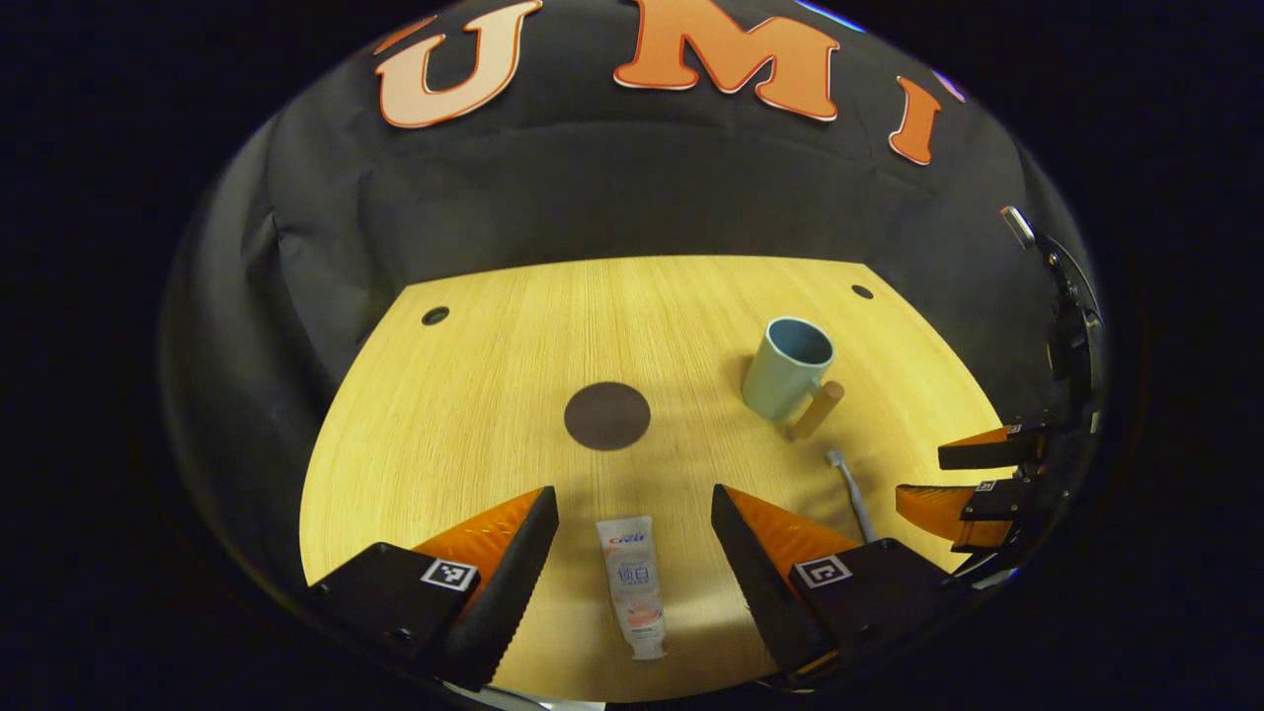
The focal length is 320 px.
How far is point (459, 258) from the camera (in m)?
0.510
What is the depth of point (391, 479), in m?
0.252
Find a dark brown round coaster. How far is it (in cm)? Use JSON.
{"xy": [607, 408], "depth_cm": 34.0}
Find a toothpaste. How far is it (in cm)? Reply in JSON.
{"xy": [625, 534], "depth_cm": 23.3}
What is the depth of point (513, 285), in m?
0.516
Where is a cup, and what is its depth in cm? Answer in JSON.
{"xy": [792, 361], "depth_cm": 24.5}
